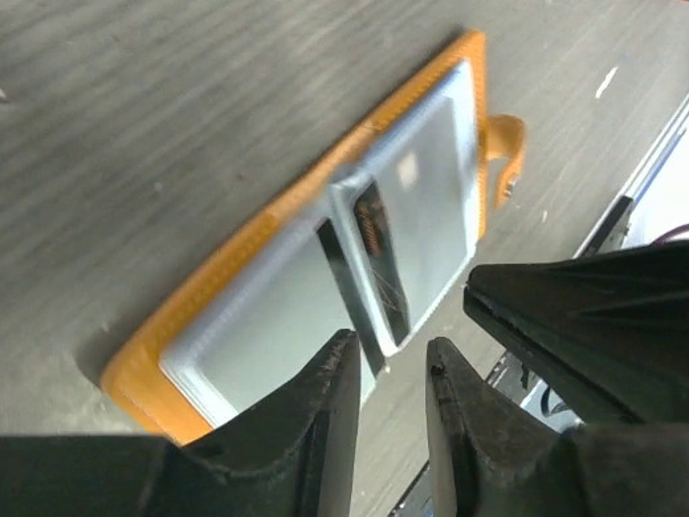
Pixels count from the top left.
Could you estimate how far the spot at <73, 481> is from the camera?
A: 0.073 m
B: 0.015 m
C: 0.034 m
C: 0.034 m
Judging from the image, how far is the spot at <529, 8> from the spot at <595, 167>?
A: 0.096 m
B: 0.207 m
B: 0.207 m
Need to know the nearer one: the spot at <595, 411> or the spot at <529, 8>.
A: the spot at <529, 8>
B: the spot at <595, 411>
B: the spot at <595, 411>
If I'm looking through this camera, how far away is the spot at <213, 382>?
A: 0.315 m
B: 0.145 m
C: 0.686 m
B: 0.145 m
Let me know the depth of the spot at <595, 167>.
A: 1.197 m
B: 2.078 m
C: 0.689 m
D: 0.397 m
D: 0.397 m
